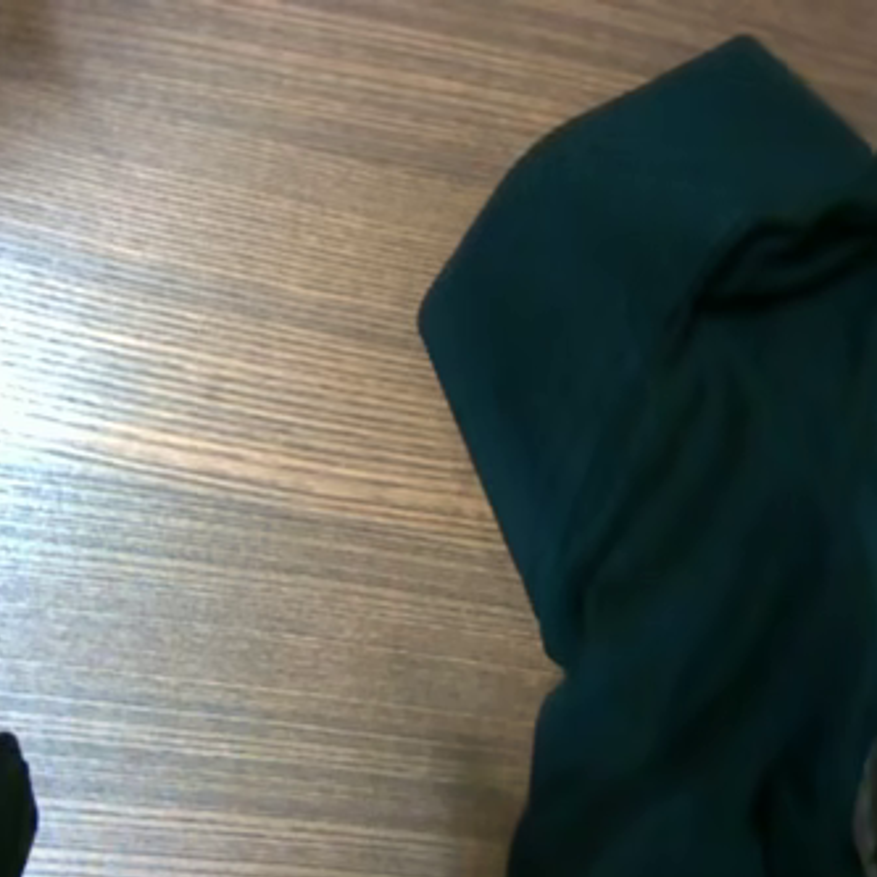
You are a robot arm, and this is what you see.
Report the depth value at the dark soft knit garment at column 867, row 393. approximately 26.0cm
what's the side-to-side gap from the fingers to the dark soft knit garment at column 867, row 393 right by 12.7cm
